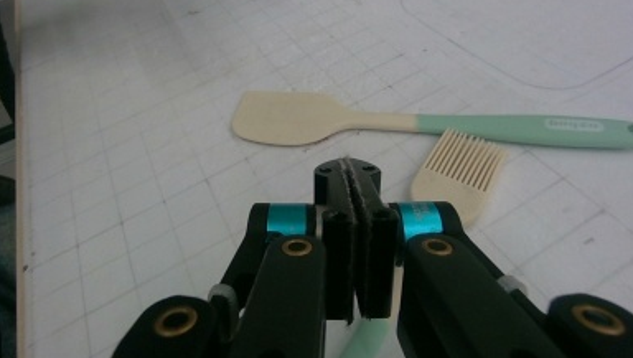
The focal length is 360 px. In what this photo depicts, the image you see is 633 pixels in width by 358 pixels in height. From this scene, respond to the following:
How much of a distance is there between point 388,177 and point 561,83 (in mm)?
112

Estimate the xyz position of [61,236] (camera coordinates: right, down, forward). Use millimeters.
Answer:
(-132, 30, 181)

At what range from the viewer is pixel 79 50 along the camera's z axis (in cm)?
28.8

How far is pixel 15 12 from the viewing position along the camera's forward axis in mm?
351

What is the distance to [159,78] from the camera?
0.249 m

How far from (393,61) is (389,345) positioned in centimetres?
16.4

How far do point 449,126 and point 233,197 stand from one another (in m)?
0.115

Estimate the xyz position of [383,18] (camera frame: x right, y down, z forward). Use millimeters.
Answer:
(47, -113, 253)

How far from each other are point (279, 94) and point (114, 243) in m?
0.123

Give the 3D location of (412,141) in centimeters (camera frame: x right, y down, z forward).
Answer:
(5.0, -2.0, 18.6)

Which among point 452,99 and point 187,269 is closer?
point 187,269

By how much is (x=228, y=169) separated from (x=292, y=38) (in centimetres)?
11.7

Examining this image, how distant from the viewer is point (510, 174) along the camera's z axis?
6.60 inches

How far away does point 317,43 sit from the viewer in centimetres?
24.7

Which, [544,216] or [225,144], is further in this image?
[225,144]

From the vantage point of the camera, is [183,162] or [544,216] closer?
[544,216]

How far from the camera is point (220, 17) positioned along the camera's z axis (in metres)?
0.286

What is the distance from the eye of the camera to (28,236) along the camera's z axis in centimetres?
18.4

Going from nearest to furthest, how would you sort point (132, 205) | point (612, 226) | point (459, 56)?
point (612, 226) < point (132, 205) < point (459, 56)

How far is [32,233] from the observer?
0.185 meters

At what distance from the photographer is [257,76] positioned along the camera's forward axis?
0.234 meters

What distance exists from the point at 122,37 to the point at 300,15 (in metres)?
0.151

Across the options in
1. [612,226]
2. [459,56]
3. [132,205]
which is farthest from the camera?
[459,56]
